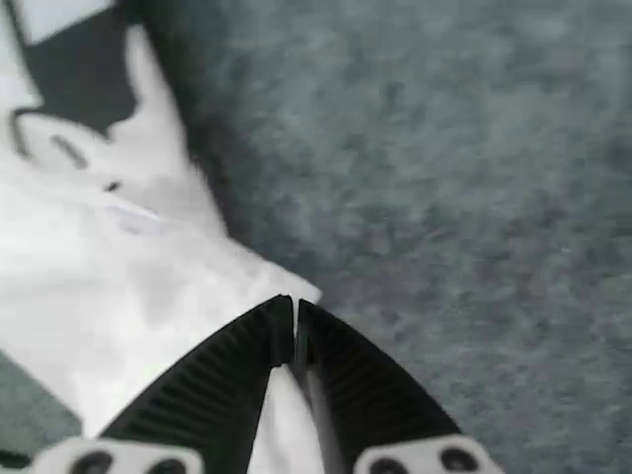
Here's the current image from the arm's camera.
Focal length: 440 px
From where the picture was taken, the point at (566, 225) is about 4.9 inches away.
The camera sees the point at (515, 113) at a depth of 4.3 inches.
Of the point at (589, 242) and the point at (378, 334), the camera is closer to the point at (589, 242).
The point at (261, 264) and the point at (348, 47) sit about 2.7 inches from each other.
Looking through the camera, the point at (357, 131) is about 4.6 inches away.
